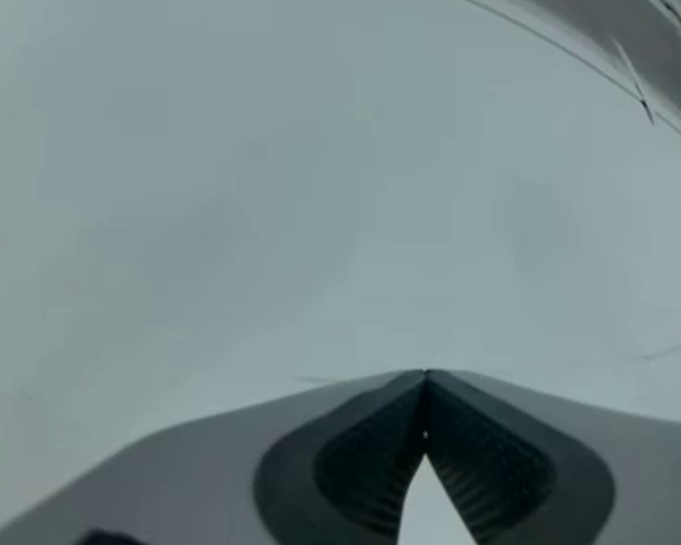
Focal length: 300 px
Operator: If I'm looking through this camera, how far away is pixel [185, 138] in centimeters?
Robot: About 35.8 cm from the camera.
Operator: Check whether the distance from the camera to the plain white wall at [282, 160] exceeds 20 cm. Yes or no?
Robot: Yes
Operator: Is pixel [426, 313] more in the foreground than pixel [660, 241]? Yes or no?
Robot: Yes
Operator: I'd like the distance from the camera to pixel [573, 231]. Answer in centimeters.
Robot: About 41.5 cm.
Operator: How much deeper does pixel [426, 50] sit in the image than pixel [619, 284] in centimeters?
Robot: Around 6.3 cm deeper.
